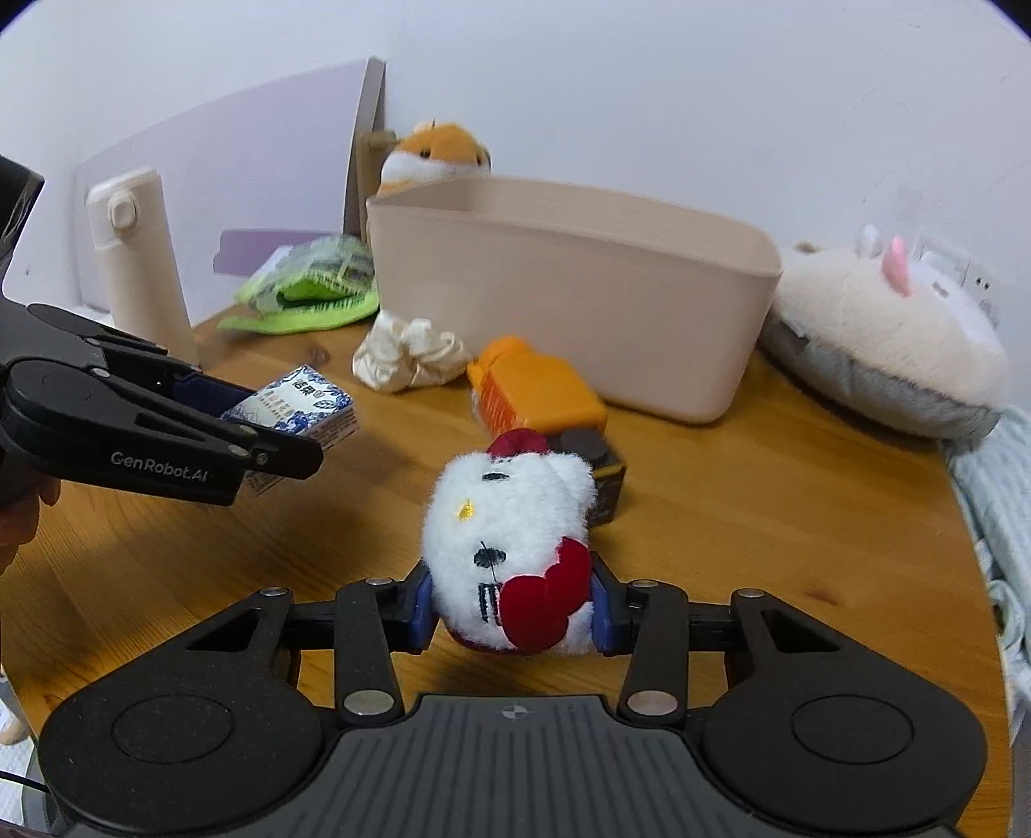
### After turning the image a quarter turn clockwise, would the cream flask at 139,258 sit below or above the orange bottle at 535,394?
above

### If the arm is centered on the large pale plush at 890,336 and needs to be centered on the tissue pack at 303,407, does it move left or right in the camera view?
left

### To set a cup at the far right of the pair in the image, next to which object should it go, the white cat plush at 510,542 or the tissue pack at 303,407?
the white cat plush

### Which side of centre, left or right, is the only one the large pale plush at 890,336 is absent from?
left

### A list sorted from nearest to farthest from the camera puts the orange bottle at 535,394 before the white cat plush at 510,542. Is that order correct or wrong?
wrong

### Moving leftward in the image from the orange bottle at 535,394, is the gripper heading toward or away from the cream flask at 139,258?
toward

